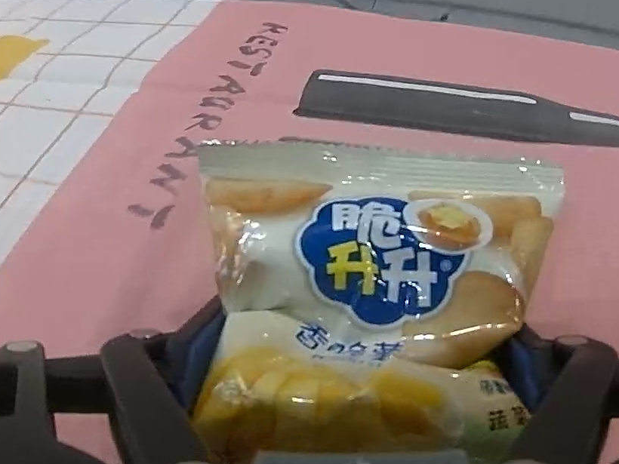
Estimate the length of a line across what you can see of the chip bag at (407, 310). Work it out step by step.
Real span ≈ 6.1 cm
Edge pixels: (224, 306), (524, 313)
Apparent span = √((524 − 224)² + (313 − 306)²) = 300 px
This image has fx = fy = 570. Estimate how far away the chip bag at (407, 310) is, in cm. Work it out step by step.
Depth = focal length × real span ÷ apparent span = 570 × 6.1 ÷ 300 = 11.6 cm
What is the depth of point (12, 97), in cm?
25.4
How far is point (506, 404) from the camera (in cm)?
8.9
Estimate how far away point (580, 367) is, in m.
0.090
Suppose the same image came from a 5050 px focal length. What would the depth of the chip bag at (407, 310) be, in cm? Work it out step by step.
Depth = focal length × real span ÷ apparent span = 5050 × 6.1 ÷ 300 = 102.7 cm
